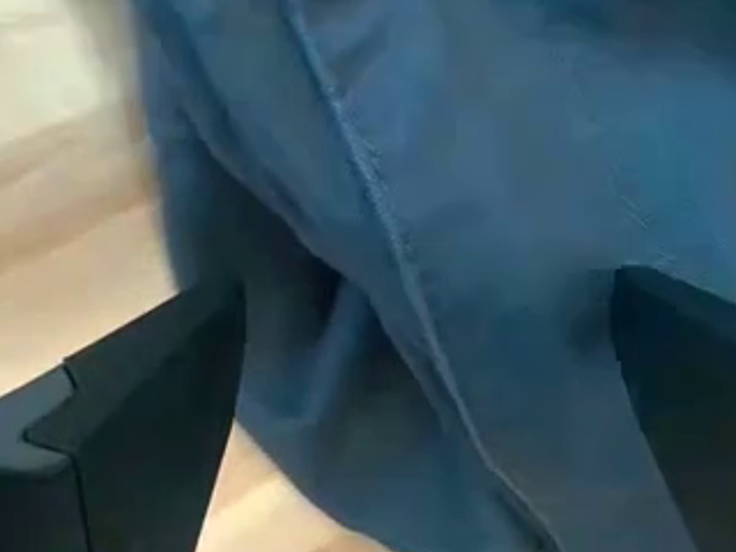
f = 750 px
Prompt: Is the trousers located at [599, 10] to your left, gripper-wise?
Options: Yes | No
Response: No

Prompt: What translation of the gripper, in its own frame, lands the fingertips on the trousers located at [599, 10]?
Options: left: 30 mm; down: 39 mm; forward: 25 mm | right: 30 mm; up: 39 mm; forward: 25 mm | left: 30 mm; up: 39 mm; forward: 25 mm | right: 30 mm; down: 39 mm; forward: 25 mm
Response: right: 30 mm; up: 39 mm; forward: 25 mm

